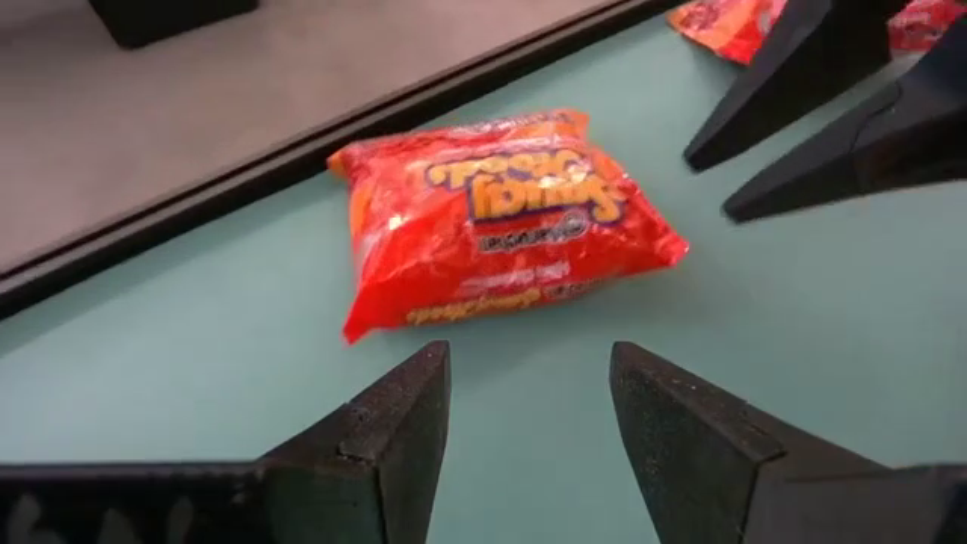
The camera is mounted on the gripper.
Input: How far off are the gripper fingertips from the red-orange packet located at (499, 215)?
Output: Roughly 4 in.
